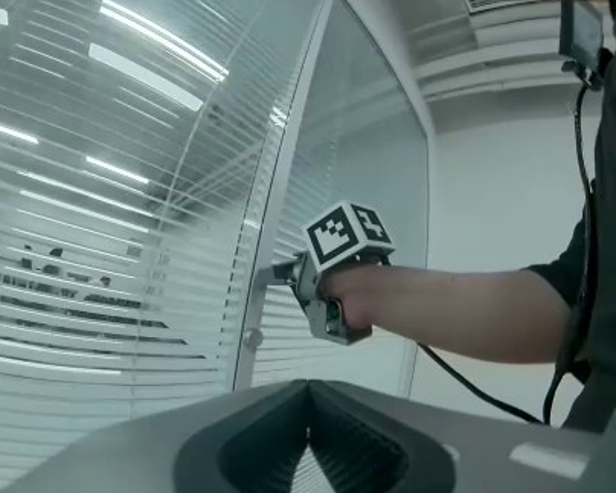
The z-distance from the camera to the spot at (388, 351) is 72.4 centimeters.
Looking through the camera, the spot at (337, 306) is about 26.2 centimeters away.
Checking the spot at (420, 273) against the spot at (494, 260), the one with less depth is the spot at (420, 273).
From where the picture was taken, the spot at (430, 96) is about 123.7 centimeters away.
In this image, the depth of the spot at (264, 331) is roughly 38.5 centimeters.
